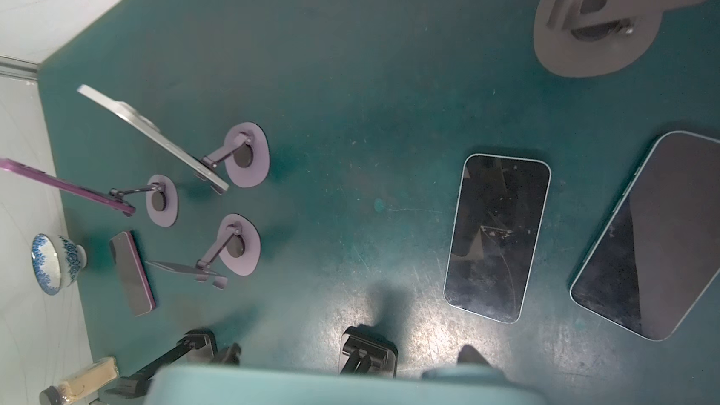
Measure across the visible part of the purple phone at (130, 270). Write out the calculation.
True size ≈ 15.4 cm
Edge pixels: (118, 234), (145, 313)
Apparent size = sqrt((145 - 118)^2 + (313 - 234)^2) = 83 px
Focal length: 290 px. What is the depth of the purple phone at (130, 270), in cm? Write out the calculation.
Distance = focal length * true size / apparent size = 290 * 15.4 / 83 = 53.8 cm
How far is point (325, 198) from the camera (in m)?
0.363
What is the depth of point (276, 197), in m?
0.396
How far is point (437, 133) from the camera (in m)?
0.298
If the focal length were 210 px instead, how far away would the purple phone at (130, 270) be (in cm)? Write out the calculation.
Distance = focal length * true size / apparent size = 210 * 15.4 / 83 = 39.0 cm
